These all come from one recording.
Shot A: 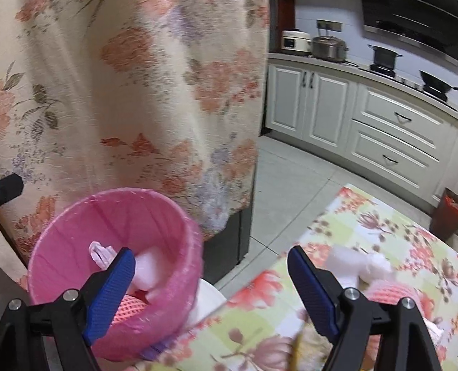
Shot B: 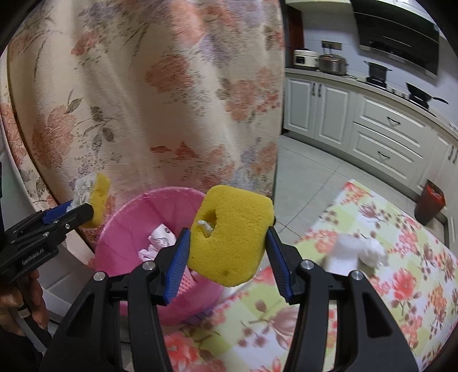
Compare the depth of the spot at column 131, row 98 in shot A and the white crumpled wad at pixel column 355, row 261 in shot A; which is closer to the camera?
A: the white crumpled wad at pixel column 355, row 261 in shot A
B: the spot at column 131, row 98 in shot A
A
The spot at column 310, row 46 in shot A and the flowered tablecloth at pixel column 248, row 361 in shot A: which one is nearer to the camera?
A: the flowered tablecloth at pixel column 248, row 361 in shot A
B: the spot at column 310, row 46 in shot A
A
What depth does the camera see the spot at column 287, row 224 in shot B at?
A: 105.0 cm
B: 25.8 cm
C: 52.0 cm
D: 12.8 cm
A
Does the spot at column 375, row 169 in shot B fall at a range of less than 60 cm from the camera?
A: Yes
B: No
B
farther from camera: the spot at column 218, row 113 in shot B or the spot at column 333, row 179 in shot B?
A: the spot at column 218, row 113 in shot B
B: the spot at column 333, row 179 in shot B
B
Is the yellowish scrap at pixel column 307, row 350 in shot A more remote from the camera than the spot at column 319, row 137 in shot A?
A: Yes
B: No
B
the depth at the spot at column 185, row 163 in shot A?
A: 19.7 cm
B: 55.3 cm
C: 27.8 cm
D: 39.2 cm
D
